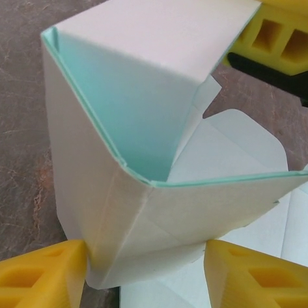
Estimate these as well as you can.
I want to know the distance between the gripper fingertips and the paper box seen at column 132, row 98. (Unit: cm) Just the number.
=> 6
